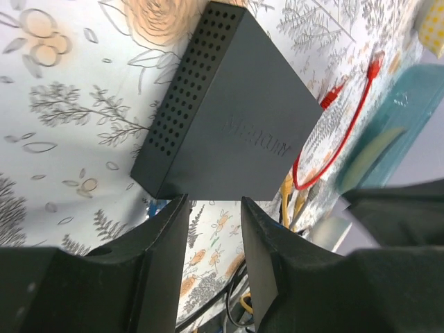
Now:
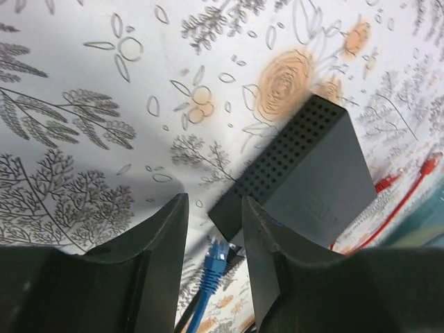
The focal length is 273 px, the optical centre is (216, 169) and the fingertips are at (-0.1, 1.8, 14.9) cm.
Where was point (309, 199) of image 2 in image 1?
[243, 129]
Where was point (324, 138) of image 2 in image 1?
[228, 49]
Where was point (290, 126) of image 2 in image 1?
[191, 47]
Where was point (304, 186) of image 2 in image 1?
[228, 115]
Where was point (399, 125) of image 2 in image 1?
[331, 26]
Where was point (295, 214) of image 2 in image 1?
[230, 149]
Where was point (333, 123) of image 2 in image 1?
[235, 28]
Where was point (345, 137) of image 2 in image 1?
[257, 45]
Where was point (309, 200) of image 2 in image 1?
[242, 130]
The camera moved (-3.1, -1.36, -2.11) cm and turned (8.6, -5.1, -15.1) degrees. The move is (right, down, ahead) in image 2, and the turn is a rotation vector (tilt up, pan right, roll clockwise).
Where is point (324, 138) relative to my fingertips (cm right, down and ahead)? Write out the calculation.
In image 1: (228, 49)
Lens distortion: small
Corrected for the turn = (228, 49) rotated by (-8.6, 5.1, 15.1) degrees = (276, 104)
Parallax in x = 276 - 324 = -48 px
Pixels from centre = 276 - 216 = 60 px
Depth = (focal length × move right - pixels from centre × move ahead) / parallax = (273 × (-3.1) - 60 × (-2.11)) / (-48) = (-846.3 - (-126.6)) / (-48) = -719.7 / (-48) = 15.0 cm
Right of the camera = (x - centre x) × depth / focal length = (324 - 216) × 15.0 / 273 = 5.9 cm
Down from the camera = (y - centre y) × depth / focal length = (138 - 169) × 15.0 / 273 = -1.7 cm
Offset = (right, down, depth) - fingertips = (5.9, -1.7, 15.0) - (-0.1, 1.8, 14.9) = (6.0, -3.5, 0.1) cm
Would closing now pinch that exact spot? no
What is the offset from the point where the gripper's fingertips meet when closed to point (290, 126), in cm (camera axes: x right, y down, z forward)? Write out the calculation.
In image 1: (191, 47)
Lens distortion: small
Corrected for the turn = (191, 47) rotated by (-8.6, 5.1, 15.1) degrees = (242, 94)
Parallax in x = 242 - 290 = -48 px
Pixels from centre = 242 - 216 = 26 px
Depth = (focal length × move right - pixels from centre × move ahead) / parallax = (273 × (-3.1) - 26 × (-2.11)) / (-48) = (-846.3 - (-54.86)) / (-48) = -791.44 / (-48) = 16.5 cm
Right of the camera = (x - centre x) × depth / focal length = (290 - 216) × 16.5 / 273 = 4.5 cm
Down from the camera = (y - centre y) × depth / focal length = (126 - 169) × 16.5 / 273 = -2.6 cm
Offset = (right, down, depth) - fingertips = (4.5, -2.6, 16.5) - (-0.1, 1.8, 14.9) = (4.6, -4.4, 1.6) cm
Would closing now pinch that exact spot? no
